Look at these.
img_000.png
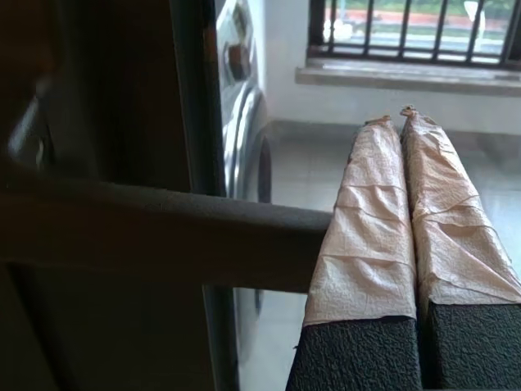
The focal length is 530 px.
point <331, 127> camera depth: 1.87 m
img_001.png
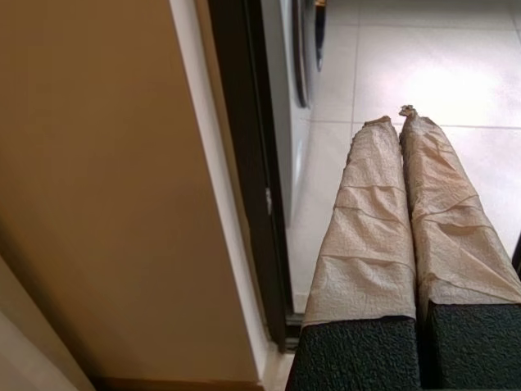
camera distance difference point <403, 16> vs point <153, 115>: 1.34 m
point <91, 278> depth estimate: 0.74 m
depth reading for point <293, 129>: 1.03 m
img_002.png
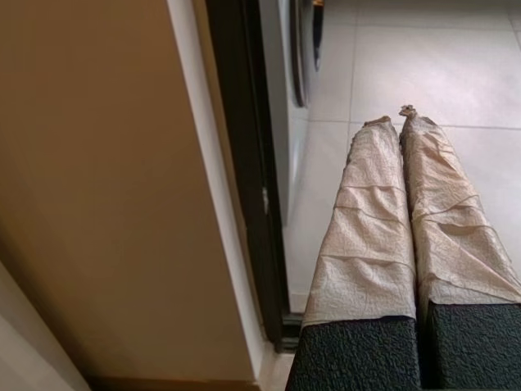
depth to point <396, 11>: 1.88 m
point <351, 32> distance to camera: 1.81 m
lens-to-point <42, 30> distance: 0.47 m
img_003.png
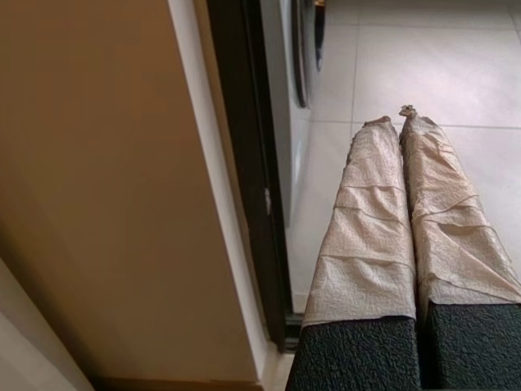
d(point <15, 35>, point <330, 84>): 1.24 m
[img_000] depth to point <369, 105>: 1.79 m
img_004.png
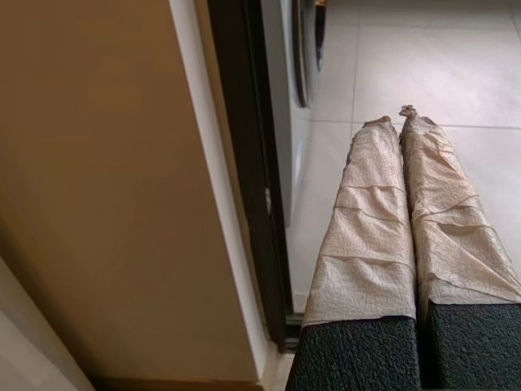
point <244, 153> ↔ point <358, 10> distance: 1.46 m
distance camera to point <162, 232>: 0.65 m
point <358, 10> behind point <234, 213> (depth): 1.22 m
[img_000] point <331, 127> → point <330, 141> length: 0.05 m
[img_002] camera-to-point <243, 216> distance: 0.73 m
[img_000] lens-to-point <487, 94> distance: 1.70 m
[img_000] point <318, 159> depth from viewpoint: 1.81 m
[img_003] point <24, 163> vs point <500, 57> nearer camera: point <24, 163>
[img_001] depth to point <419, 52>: 1.69 m
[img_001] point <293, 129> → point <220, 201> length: 0.45 m
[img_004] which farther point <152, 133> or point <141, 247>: point <141, 247>
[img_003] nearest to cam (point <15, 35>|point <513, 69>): point <15, 35>
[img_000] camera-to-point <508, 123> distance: 1.74 m
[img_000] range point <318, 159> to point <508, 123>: 0.67 m
